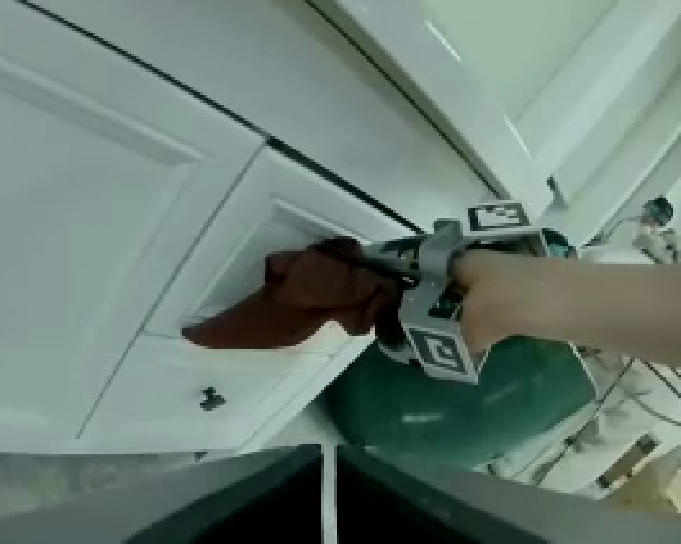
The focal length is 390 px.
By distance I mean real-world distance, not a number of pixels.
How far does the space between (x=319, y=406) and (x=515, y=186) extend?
3.296ft

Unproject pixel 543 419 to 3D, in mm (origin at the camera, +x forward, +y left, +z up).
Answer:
(844, -484, -352)

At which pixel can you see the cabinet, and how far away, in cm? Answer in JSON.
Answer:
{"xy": [8, 201], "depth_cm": 20.7}

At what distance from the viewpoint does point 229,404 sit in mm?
519

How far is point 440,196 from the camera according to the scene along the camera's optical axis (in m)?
0.42

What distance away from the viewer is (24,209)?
8.50 inches

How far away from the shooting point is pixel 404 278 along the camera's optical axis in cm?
36.2

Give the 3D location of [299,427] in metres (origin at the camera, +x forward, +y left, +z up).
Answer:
(1.117, 0.120, -0.468)

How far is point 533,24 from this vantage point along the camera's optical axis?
43.19 inches

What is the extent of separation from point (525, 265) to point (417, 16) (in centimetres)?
19.6

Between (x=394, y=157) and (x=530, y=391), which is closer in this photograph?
(x=394, y=157)

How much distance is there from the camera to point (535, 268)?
28.2 cm

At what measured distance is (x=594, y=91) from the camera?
1248 millimetres

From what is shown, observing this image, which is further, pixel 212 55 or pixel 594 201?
pixel 594 201

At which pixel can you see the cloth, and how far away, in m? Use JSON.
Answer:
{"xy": [286, 296], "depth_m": 0.385}

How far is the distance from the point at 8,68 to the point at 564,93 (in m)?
1.64

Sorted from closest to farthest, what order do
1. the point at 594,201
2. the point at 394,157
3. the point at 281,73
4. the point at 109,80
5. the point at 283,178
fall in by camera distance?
1. the point at 109,80
2. the point at 281,73
3. the point at 283,178
4. the point at 394,157
5. the point at 594,201

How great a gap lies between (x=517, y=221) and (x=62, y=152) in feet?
1.13

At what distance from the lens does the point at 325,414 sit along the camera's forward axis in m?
1.21
